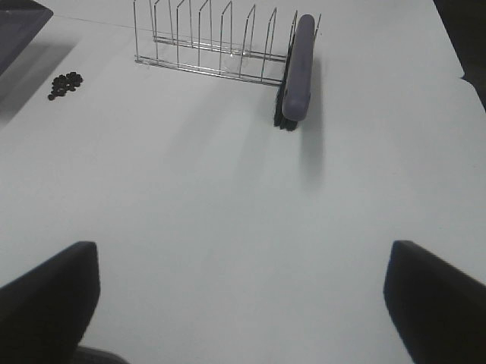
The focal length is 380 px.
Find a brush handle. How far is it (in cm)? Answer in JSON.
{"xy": [298, 87], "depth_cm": 39.6}
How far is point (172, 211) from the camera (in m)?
0.443
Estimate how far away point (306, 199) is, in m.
0.473
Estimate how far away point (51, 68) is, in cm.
62.5
